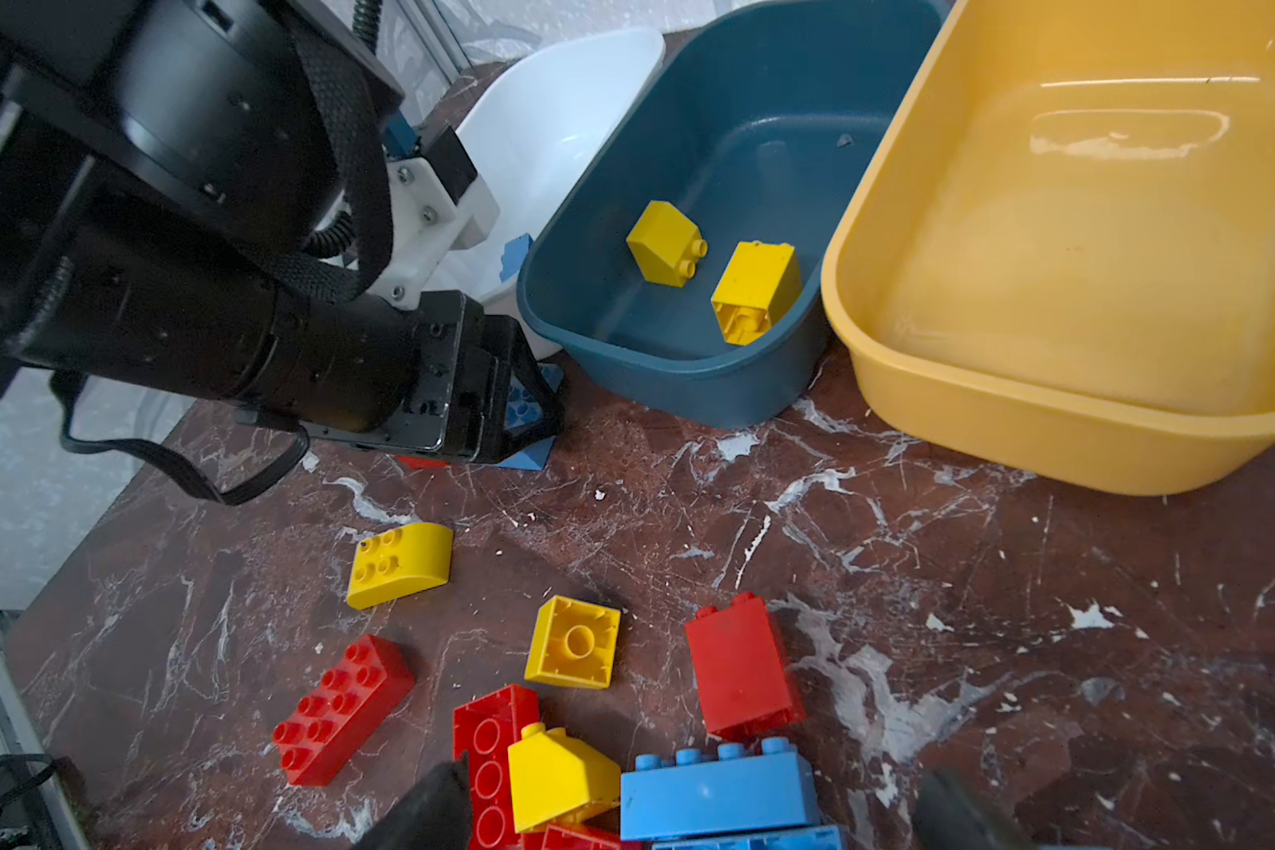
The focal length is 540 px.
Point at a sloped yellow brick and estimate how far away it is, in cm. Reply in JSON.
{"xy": [667, 242], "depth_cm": 32.1}
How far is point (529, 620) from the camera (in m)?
0.27
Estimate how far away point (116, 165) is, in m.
0.13
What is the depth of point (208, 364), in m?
0.17
